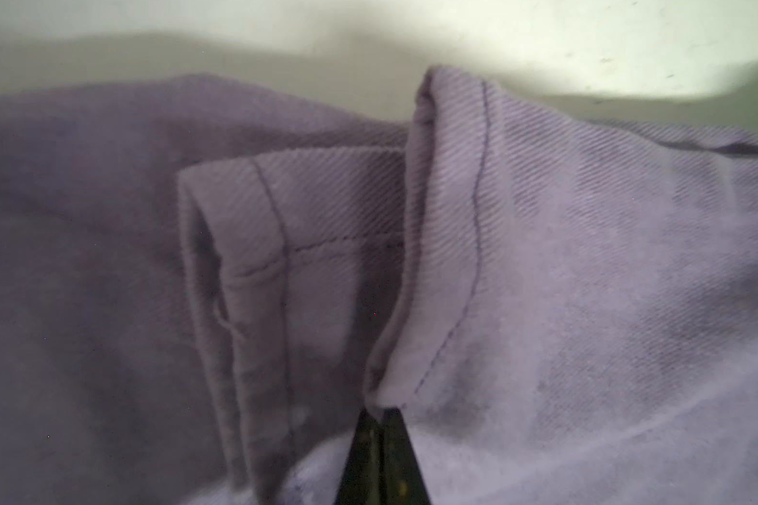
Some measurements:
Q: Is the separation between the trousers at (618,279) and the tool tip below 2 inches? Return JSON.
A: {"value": false}
